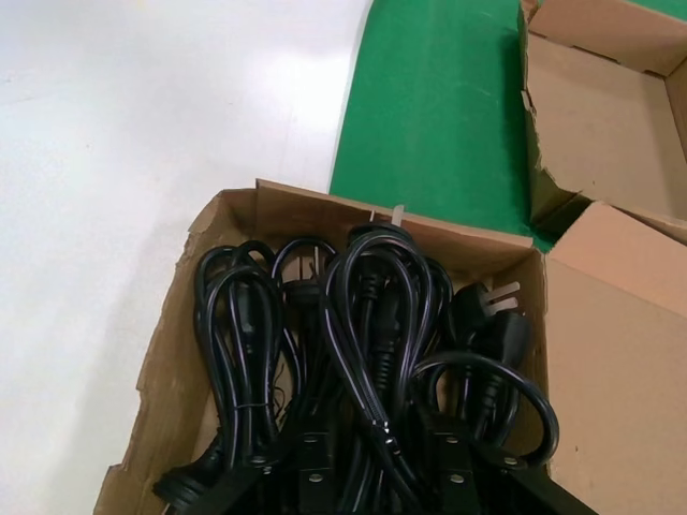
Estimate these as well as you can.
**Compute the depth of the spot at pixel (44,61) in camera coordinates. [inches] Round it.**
about 12 inches

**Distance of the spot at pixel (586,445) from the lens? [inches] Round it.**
about 9 inches

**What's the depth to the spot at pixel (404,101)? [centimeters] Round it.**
about 37 centimeters

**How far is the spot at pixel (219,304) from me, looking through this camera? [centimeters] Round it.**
about 23 centimeters

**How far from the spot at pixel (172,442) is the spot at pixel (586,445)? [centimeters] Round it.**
about 22 centimeters

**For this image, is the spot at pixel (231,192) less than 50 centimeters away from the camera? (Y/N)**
Y

